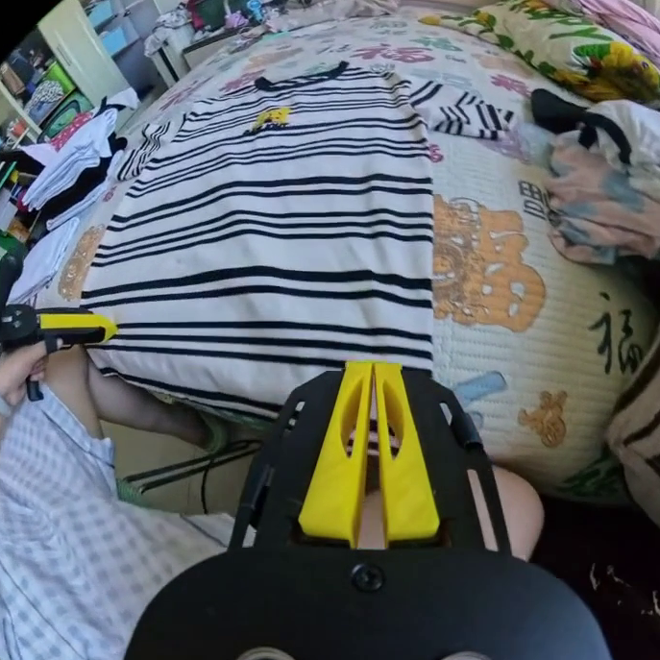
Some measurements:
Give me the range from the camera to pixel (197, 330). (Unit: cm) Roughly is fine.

roughly 27 cm

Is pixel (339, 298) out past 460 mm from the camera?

no

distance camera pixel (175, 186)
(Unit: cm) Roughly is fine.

roughly 35 cm

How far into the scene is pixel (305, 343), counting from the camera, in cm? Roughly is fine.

roughly 23 cm

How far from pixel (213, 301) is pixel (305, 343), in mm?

roughly 112 mm

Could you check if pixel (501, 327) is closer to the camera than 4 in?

no

